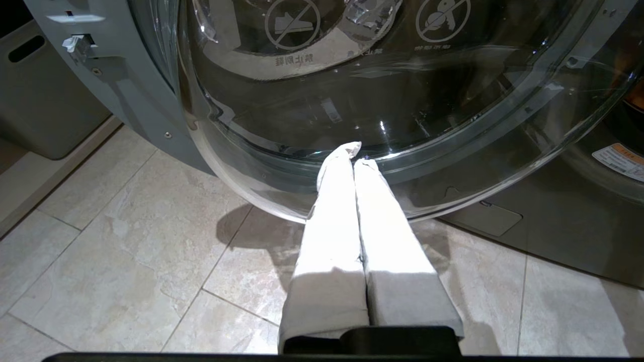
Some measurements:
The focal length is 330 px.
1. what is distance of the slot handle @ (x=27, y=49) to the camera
75.7 centimetres.
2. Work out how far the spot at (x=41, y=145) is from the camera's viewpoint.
85.6 centimetres.
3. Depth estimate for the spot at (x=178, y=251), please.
80.6 centimetres.
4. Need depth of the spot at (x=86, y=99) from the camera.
91.2 centimetres.
